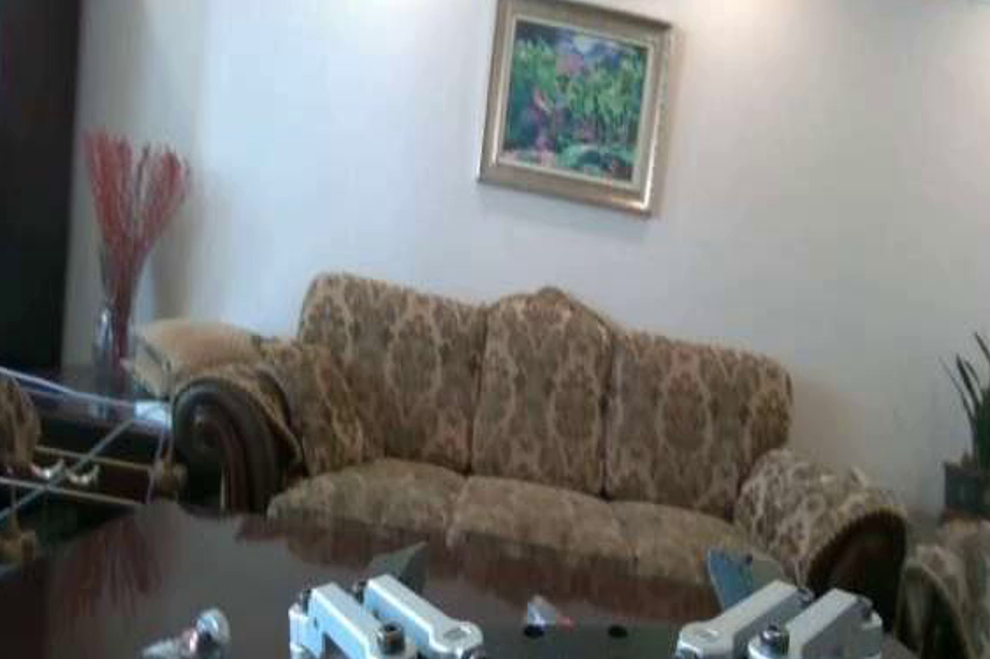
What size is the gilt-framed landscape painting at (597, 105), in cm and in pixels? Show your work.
True size ≈ 82.6 cm
Edges: (489, 82), (666, 120)
Size in pixels = √((666 - 489)² + (120 - 82)²) = 181 px
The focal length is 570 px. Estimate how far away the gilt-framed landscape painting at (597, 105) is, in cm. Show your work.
Depth = focal length × true size / size in pixels = 570 × 82.6 / 181 = 260.1 cm
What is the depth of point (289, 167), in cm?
261.4
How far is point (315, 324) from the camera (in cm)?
233.3
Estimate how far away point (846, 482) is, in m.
1.852
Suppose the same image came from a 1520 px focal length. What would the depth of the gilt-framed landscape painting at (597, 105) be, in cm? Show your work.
Depth = focal length × true size / size in pixels = 1520 × 82.6 / 181 = 693.7 cm
